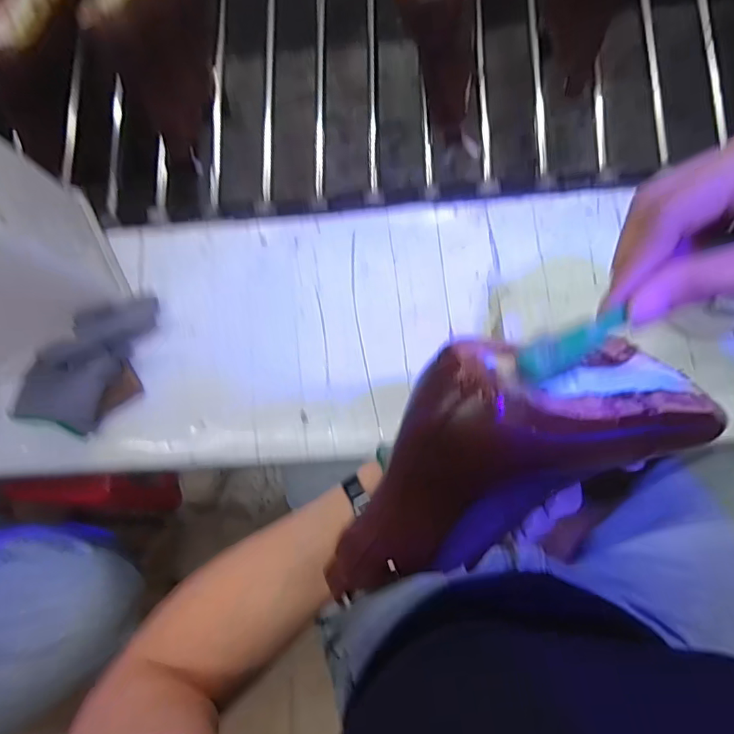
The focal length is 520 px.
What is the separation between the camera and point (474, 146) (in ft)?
1.782

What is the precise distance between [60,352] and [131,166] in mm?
236

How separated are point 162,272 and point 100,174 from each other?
0.564 feet

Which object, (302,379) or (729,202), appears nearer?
(729,202)

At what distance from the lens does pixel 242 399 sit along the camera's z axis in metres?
0.482

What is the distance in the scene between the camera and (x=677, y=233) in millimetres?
196

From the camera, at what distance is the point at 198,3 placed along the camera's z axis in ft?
1.874

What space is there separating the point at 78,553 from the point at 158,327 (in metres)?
0.256

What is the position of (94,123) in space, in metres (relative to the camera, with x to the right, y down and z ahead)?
(-0.311, -0.276, 0.605)

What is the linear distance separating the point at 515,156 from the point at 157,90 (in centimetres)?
44.8

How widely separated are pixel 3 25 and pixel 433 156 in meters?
0.435

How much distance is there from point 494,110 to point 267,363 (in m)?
0.507

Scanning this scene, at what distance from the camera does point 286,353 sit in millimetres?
485

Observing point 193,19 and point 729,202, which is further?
point 193,19

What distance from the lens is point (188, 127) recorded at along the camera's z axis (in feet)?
1.872

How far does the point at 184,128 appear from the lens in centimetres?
56.9

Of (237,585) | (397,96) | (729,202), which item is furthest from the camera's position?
(397,96)

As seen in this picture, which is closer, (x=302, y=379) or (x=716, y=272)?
(x=716, y=272)

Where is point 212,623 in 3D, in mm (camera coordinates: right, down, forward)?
(-89, 148, 296)

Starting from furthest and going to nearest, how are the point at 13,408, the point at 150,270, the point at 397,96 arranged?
the point at 397,96 → the point at 150,270 → the point at 13,408

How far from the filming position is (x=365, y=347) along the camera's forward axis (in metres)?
0.478

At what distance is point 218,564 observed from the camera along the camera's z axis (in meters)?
0.318

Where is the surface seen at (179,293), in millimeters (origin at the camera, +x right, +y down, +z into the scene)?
(-180, -70, 503)
